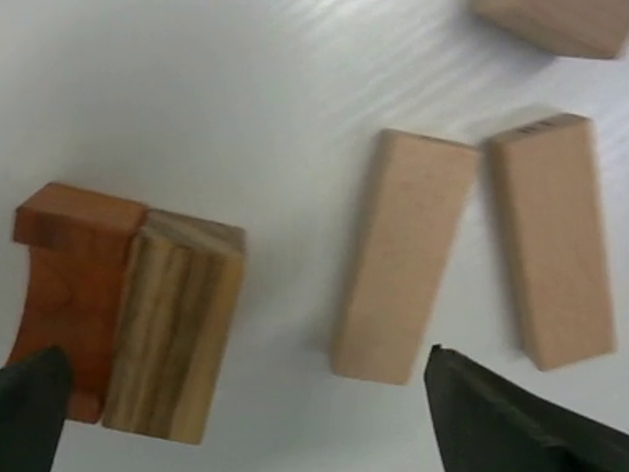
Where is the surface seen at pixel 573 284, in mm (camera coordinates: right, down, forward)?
(77, 15, 191)

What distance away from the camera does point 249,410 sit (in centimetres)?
20.7

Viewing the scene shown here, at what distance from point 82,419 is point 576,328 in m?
0.15

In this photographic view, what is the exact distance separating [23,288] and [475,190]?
140 mm

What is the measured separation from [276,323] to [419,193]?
6.1 cm

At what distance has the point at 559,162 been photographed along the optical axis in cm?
18.0

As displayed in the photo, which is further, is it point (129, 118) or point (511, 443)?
point (129, 118)

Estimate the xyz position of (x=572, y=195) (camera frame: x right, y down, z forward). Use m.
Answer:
(0.072, -0.011, 0.183)

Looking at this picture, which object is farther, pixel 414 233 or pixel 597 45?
pixel 414 233

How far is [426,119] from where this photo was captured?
0.18 m

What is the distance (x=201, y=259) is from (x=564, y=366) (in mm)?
120

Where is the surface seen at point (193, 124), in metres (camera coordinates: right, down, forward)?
(-0.034, -0.031, 0.178)

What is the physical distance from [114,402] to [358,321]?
74mm

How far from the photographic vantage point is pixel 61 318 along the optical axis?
0.586 ft

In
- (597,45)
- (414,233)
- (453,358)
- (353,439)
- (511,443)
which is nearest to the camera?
(511,443)

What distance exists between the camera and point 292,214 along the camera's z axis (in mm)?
189

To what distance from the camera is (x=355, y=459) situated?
0.22m

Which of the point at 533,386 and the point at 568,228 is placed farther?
the point at 533,386

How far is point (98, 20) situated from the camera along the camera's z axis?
0.549 ft

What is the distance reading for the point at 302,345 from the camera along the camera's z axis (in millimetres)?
202

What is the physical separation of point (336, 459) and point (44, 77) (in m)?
0.15

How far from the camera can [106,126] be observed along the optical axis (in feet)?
0.57

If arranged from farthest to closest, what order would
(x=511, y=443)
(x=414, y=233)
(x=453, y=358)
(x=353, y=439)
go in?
1. (x=353, y=439)
2. (x=414, y=233)
3. (x=453, y=358)
4. (x=511, y=443)
